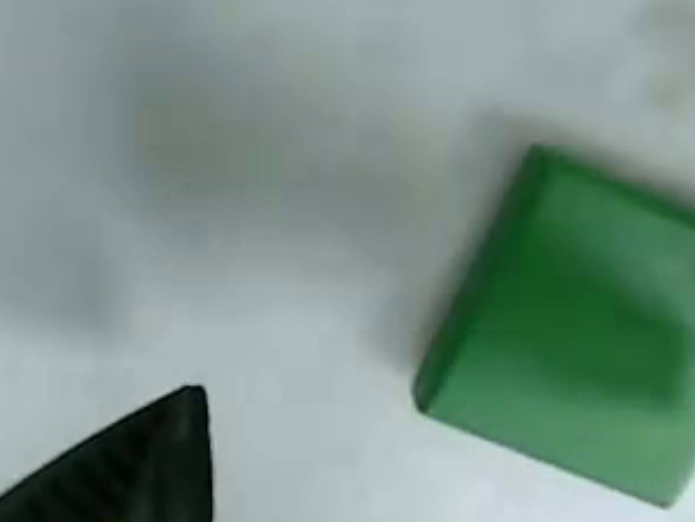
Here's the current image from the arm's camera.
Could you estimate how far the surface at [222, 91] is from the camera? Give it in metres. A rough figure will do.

0.12

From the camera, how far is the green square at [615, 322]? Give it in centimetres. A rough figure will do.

13

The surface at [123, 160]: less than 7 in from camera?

Yes.

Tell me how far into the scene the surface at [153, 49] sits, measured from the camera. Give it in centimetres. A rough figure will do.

12

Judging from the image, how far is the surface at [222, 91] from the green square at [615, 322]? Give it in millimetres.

53

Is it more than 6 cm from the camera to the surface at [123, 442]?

Yes.

